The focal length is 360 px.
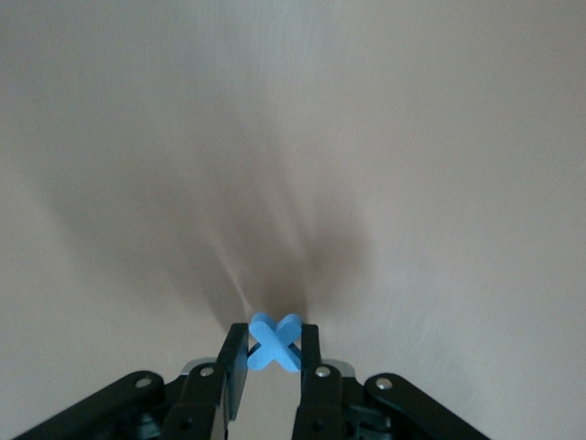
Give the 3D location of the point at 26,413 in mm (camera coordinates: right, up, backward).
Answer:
(-139, -98, -183)

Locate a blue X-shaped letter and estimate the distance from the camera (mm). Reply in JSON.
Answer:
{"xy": [274, 341], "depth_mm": 155}

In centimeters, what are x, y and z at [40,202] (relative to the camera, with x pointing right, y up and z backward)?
(-11.9, 1.0, -16.4)

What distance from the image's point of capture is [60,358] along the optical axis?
17.7 cm

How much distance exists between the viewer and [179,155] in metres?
0.159

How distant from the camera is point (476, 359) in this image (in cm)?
17.2

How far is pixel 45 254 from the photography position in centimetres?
16.8

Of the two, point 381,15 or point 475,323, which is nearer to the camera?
point 381,15

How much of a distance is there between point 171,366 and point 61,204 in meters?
0.094

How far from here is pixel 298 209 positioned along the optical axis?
162mm

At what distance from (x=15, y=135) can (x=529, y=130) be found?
22.9cm

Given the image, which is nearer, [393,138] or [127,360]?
[393,138]

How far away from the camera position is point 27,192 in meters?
0.163

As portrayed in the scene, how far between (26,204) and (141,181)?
2.23 inches

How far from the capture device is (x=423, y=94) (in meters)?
0.152

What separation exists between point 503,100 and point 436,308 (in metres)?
0.097

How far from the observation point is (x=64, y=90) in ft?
0.509
